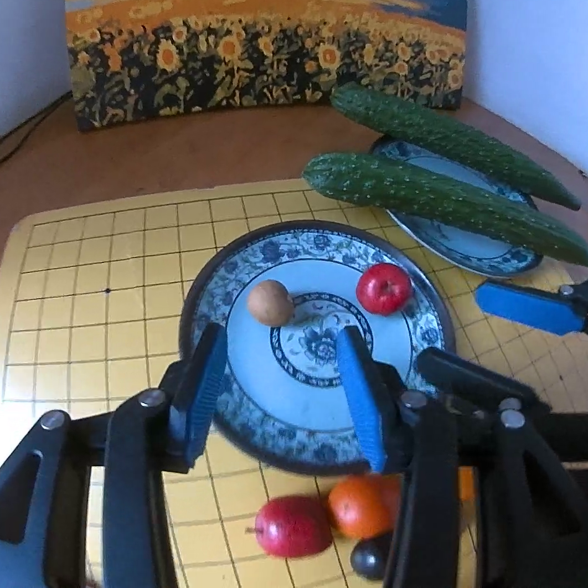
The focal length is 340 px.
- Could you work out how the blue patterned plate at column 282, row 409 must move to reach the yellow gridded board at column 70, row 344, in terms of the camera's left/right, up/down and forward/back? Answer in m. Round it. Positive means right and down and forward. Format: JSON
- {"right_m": -0.12, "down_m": -0.02, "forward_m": 0.01}
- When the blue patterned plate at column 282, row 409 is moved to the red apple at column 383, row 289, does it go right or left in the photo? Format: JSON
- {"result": "right"}
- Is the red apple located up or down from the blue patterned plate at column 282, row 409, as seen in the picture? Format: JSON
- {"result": "up"}
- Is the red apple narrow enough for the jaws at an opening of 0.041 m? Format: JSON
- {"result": true}
